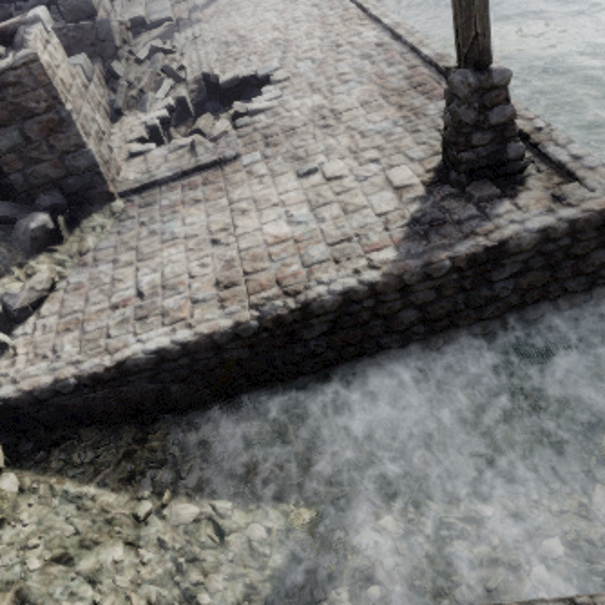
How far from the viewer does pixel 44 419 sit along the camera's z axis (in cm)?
617

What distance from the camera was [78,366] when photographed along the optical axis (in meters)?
5.96

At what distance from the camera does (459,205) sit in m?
6.58

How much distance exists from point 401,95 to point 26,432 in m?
6.95

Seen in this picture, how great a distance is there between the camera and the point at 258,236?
7.06 metres

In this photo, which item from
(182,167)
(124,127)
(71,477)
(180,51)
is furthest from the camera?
(180,51)

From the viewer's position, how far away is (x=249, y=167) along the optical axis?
834 cm

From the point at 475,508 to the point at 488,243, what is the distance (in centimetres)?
245

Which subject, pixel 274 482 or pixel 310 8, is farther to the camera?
pixel 310 8

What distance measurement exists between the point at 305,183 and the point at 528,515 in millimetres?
4447

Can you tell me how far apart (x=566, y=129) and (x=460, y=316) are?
5.69 metres

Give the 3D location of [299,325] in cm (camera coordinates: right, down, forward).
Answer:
(-6, 20, 604)

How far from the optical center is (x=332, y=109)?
9.03 metres

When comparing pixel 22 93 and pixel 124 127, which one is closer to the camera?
pixel 22 93

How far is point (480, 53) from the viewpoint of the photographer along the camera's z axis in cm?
599

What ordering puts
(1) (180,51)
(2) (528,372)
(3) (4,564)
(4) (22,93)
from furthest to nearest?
(1) (180,51), (4) (22,93), (2) (528,372), (3) (4,564)

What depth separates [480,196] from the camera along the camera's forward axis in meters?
6.55

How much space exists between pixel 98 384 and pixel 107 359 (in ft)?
1.01

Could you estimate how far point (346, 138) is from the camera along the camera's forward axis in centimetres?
826

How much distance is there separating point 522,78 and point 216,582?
433 inches

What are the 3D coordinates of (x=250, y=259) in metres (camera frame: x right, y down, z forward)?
(-0.63, -0.53, 6.76)

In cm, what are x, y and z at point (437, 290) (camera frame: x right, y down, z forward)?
(133, -16, 612)

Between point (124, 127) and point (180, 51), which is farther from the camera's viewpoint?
point (180, 51)
